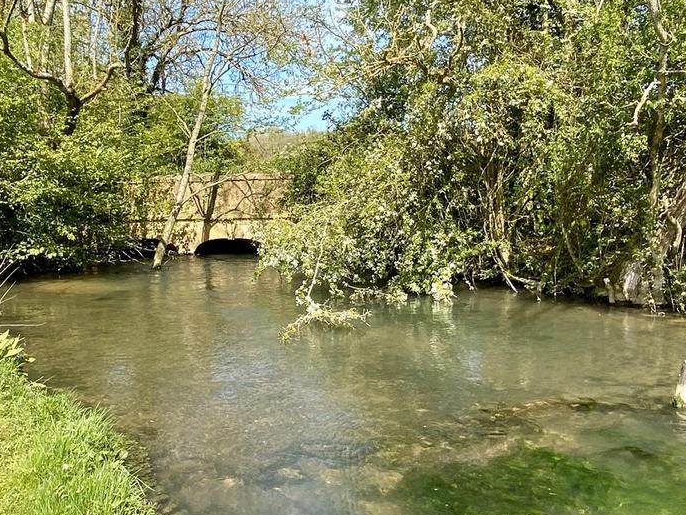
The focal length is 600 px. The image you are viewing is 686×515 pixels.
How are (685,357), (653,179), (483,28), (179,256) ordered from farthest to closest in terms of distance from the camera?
(179,256) > (483,28) > (653,179) > (685,357)

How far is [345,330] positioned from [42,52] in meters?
9.41

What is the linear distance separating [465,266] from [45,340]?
28.8ft

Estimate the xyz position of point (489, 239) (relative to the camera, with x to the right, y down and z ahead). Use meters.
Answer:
(3.14, -0.39, 13.43)

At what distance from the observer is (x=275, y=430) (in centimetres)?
608

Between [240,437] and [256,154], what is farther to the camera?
[256,154]

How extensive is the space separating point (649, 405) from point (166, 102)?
1692 cm

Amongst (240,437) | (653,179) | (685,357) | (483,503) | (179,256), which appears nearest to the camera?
(483,503)

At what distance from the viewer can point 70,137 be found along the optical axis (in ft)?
44.3

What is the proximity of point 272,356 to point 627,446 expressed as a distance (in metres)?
4.62

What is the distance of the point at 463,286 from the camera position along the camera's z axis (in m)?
14.1

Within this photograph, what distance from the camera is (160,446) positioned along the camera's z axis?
18.4 feet

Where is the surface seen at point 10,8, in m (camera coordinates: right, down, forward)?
(-7.66, -5.74, 13.13)

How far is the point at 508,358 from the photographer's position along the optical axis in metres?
8.57

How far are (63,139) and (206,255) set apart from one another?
8.69 metres

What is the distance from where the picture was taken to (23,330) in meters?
9.43

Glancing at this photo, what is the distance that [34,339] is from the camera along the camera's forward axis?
8.97 meters

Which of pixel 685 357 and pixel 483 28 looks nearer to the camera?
pixel 685 357

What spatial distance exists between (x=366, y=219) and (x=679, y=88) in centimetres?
561

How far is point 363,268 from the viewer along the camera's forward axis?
12.7 meters

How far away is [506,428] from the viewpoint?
20.4 ft

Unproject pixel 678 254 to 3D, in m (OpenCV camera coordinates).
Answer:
(5.62, -0.06, 10.78)

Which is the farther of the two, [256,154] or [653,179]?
[256,154]
